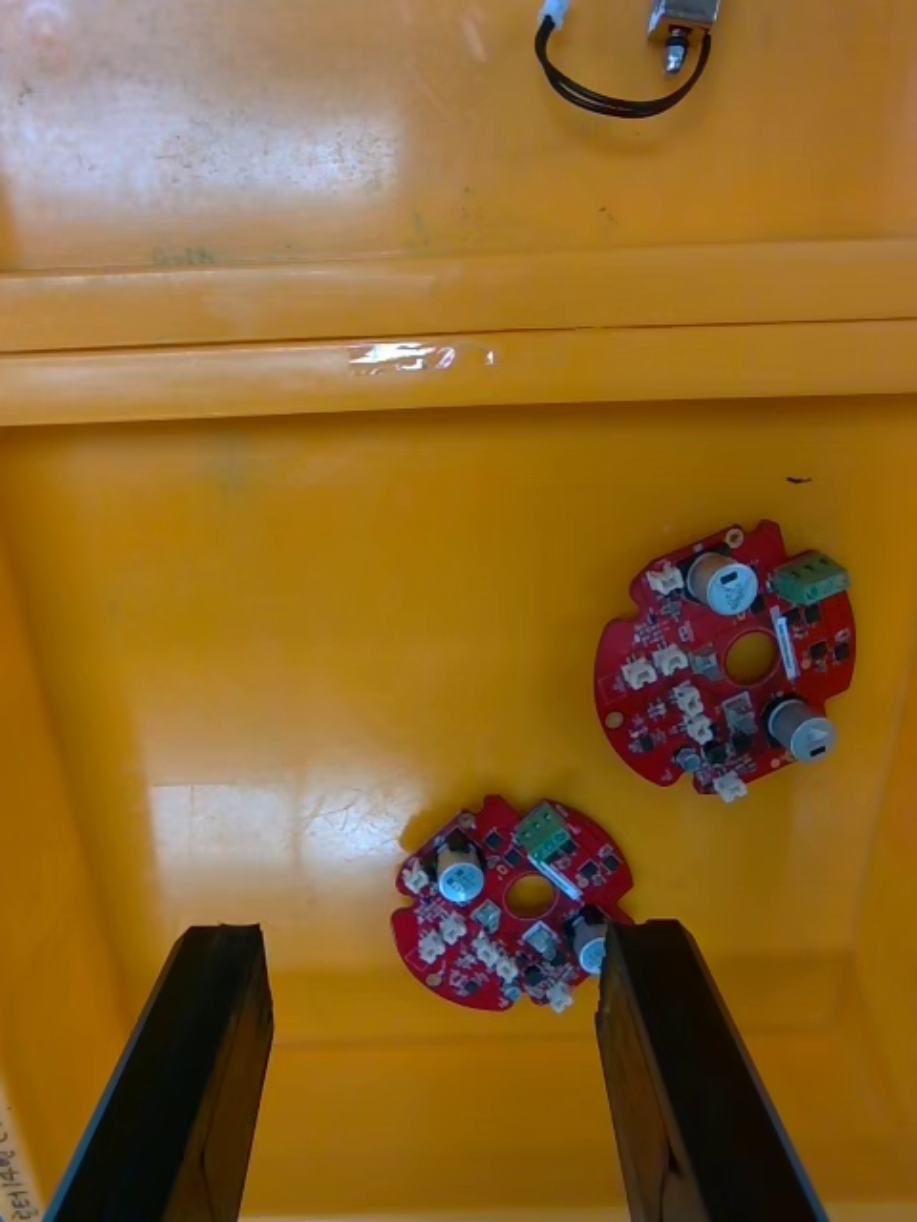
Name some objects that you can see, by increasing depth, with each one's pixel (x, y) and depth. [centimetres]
- yellow plastic bin: [356, 373], 16.1 cm
- red circuit board: [816, 646], 24.9 cm
- red circuit board: [539, 949], 28.8 cm

